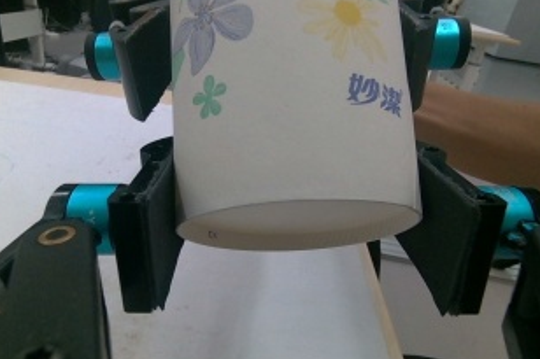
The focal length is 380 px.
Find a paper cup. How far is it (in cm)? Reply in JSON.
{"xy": [297, 160], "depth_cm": 6.1}
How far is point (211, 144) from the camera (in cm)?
6.6
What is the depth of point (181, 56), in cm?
7.4
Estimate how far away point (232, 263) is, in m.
0.27
